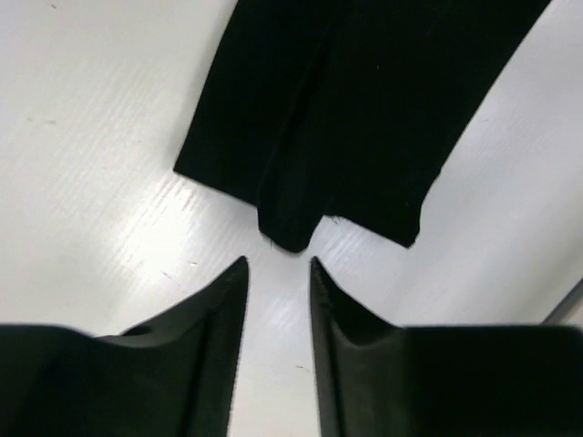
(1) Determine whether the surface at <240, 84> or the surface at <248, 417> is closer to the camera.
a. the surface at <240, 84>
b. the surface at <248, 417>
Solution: a.
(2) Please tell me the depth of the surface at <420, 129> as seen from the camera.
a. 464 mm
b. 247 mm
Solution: b.
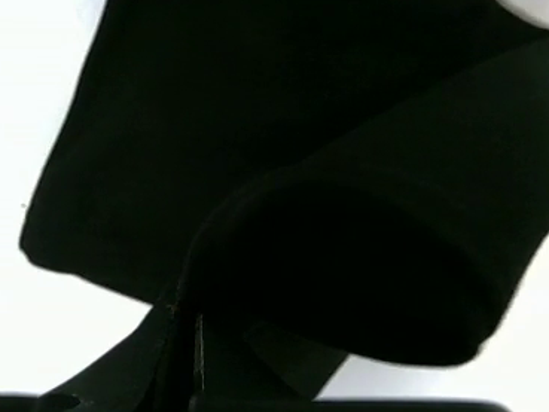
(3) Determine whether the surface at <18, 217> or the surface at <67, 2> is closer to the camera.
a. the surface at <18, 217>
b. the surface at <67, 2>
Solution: b.
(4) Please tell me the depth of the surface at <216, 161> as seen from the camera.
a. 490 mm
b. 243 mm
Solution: b.
